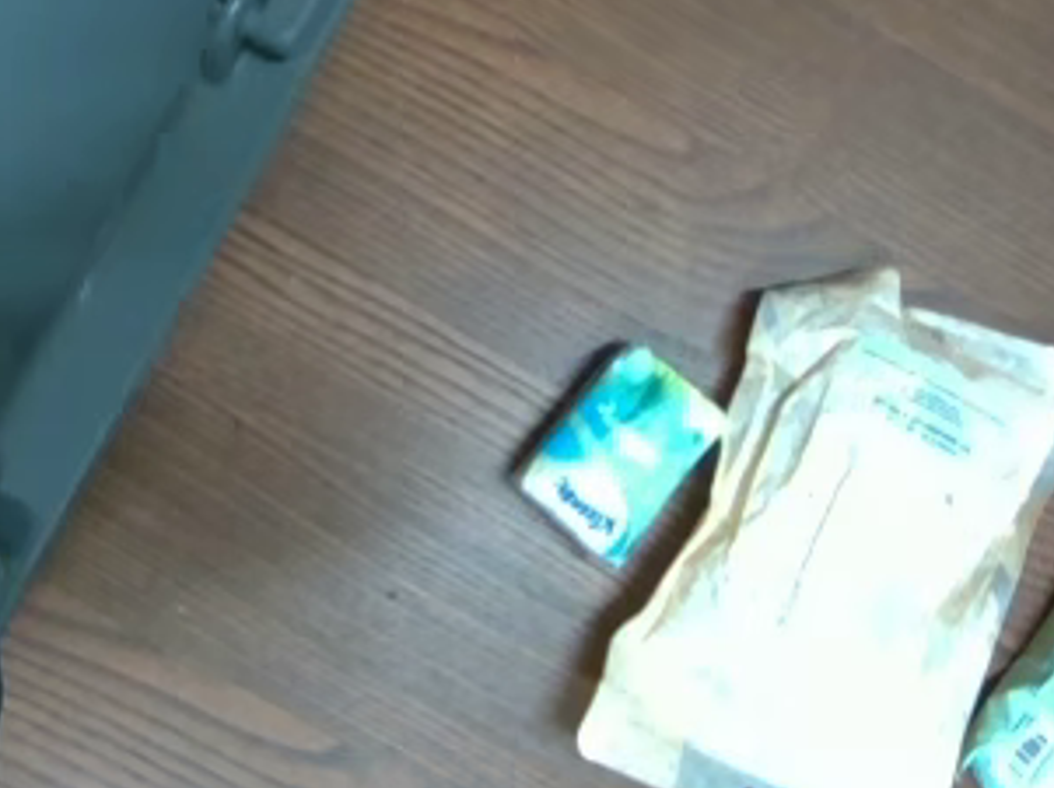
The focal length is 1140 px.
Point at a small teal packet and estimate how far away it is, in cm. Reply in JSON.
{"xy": [635, 432], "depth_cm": 44.0}
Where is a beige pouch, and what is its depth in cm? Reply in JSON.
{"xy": [800, 660], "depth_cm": 43.6}
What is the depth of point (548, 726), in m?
0.450
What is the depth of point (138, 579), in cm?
43.6
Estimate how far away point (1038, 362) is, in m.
0.481
